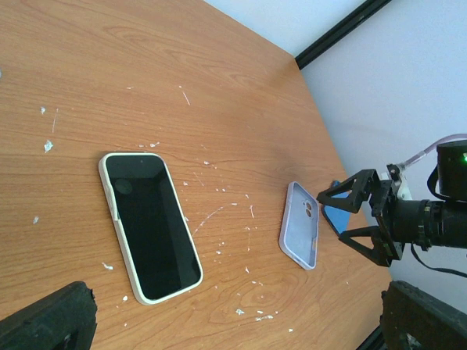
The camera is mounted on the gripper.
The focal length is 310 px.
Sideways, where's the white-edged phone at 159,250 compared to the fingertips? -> Something like 0.076 metres left.
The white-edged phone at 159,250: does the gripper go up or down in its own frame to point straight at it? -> Shift down.
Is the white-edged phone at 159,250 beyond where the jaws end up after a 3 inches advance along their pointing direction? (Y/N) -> Y.
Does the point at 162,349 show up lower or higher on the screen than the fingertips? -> The point at 162,349 is lower in the photo.
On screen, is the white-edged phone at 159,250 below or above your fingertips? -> In the photo, the white-edged phone at 159,250 is above the fingertips.
